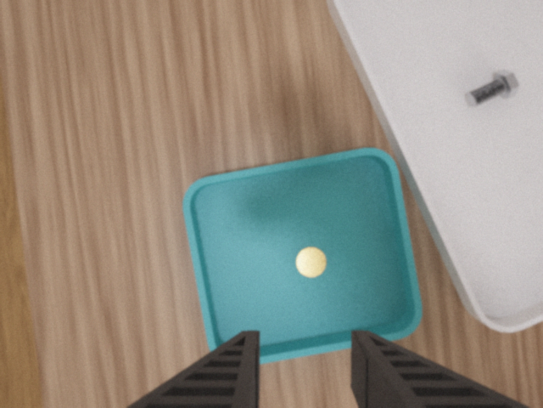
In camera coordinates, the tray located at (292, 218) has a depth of 36 centimetres.
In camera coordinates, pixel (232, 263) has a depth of 36 centimetres.
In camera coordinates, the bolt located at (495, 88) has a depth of 35 centimetres.
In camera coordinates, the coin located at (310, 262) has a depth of 36 centimetres.
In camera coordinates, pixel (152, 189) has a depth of 37 centimetres.
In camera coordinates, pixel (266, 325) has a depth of 37 centimetres.
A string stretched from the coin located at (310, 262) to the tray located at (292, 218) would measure 4 centimetres.
